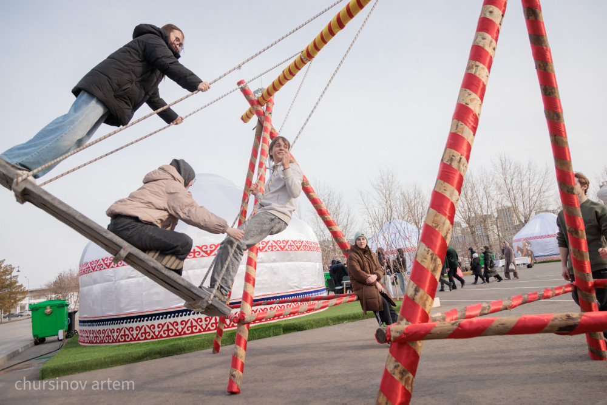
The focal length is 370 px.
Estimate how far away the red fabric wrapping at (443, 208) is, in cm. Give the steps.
Edges: (433, 190), (451, 225)
Physical size: about 17.6 cm
Size in pixels = sqrt((451 - 433)^2 + (225 - 190)^2) = 39 px
Distance = focal length * physical size / size in pixels = 370 * 17.6 / 39 = 167.0 cm
